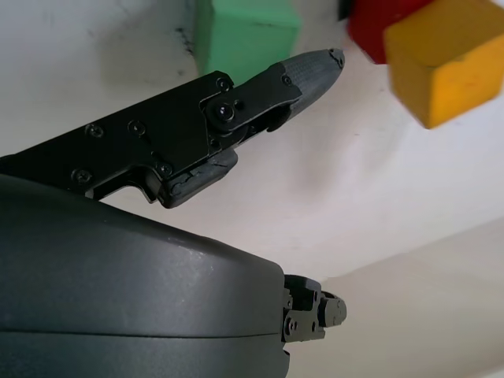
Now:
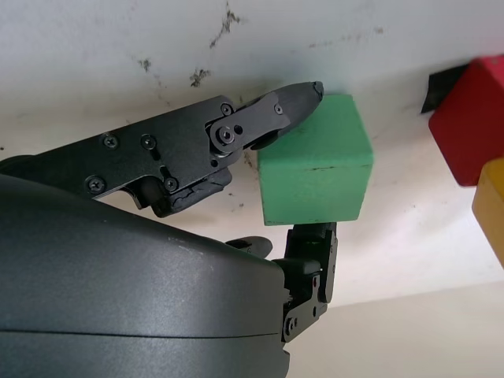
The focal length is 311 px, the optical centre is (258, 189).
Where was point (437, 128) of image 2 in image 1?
[353, 30]
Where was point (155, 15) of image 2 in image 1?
out of view
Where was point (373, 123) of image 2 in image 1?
[302, 32]
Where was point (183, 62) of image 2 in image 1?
out of view
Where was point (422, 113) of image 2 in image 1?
[339, 20]
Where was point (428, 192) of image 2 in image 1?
[365, 116]
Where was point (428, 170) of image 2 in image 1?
[359, 88]
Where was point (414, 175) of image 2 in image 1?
[349, 94]
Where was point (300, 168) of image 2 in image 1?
[240, 24]
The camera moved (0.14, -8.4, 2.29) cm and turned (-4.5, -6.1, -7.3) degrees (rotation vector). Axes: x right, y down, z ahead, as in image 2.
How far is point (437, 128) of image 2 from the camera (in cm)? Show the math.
Same point in image 1: (353, 30)
Lens distortion: small
Without the rotation = (353, 30) rotated by (4.5, 6.1, 7.3) degrees = (419, 7)
Disparity in y = 7 − 128 = -121 px
Pixels from centre = 7 − 189 = -182 px
Depth = (focal length × move down − pixels from centre × move ahead) ÷ disparity = (311 × (-8.4) − (-182) × 2.29) ÷ (-121) = (-2612.4 − (-416.78)) ÷ (-121) = -2195.62 ÷ (-121) = 18.1 cm
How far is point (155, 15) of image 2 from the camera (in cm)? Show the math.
Same point in image 1: out of view, so can't triangulate
Depth by eye ≈ 11.8 cm
